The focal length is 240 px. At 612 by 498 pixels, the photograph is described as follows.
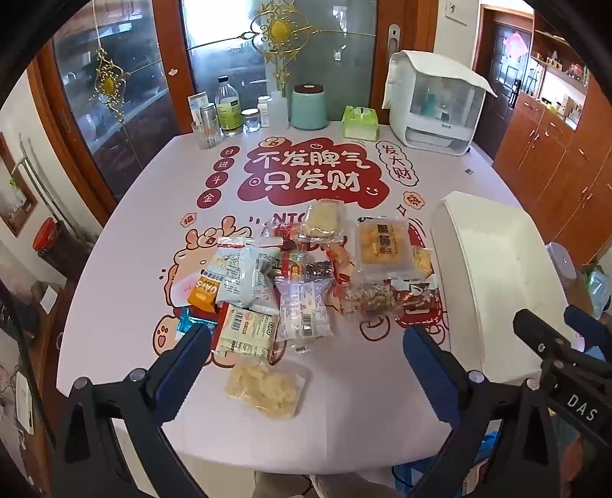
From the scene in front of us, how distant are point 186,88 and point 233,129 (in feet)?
0.827

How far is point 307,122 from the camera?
618 mm

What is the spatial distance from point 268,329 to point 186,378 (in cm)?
21.8

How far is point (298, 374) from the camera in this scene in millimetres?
272

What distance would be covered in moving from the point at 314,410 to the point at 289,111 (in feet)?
2.429

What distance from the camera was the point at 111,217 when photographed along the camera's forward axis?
45.8 centimetres

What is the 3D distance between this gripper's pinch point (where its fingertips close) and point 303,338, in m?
0.156

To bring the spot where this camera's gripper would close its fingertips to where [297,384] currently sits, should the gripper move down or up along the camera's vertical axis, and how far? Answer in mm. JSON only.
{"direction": "down", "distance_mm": 109}

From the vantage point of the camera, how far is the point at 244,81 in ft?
1.918

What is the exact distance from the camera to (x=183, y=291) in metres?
0.340

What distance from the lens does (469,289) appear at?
24.5cm

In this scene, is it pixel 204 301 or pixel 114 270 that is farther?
pixel 114 270

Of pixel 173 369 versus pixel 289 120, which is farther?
pixel 289 120

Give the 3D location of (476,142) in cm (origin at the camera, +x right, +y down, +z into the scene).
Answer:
(233.5, -159.0, 226.2)

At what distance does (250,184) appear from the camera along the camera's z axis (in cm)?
48.7

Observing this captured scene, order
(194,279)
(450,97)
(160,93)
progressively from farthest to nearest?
(160,93), (450,97), (194,279)

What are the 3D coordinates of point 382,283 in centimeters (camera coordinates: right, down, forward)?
(10.9, 3.3, 31.6)

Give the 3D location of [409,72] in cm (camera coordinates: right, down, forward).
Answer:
(26.9, -48.0, 41.6)

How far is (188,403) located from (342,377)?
209mm

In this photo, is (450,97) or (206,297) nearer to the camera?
(206,297)

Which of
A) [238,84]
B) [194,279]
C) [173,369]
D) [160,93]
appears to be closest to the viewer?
[173,369]

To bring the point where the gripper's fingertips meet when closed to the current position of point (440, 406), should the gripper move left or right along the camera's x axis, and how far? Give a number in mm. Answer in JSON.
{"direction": "right", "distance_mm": 51}

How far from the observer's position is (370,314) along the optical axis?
0.301m

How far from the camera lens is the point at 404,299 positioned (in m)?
0.310

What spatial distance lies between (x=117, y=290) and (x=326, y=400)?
406 mm

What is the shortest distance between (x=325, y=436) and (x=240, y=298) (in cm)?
20.8

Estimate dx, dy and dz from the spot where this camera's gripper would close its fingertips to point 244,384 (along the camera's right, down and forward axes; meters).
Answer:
(-0.069, 0.109, 0.110)
